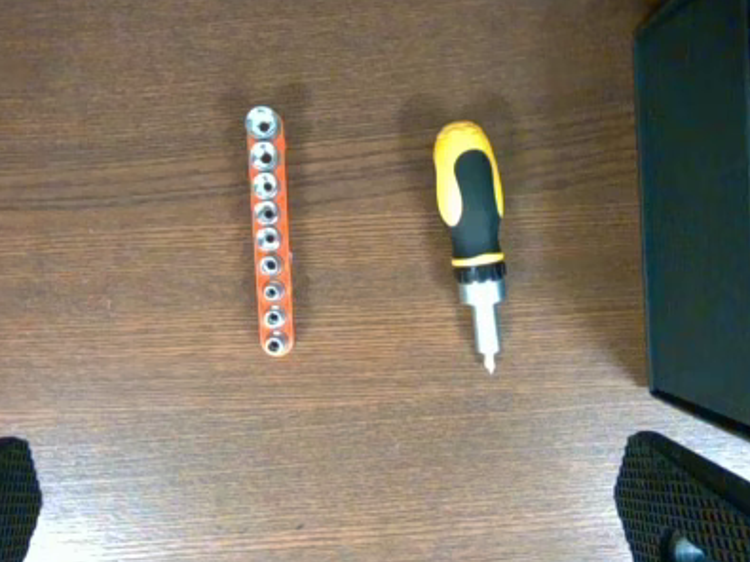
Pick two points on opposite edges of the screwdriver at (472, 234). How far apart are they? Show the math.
Physical span ≈ 11.2 cm
Opposite edges: (463, 121), (482, 356)
Span in the image = √((482 - 463)² + (356 - 121)²) = 236 px
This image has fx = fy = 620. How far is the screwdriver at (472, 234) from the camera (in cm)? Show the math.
Depth = focal length · physical span / span in the image = 620 · 11.2 / 236 = 29.4 cm
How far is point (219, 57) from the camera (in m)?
0.32
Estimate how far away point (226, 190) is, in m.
0.32
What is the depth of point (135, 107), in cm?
31.8
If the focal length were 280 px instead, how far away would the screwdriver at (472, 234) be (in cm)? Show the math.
Depth = focal length · physical span / span in the image = 280 · 11.2 / 236 = 13.3 cm
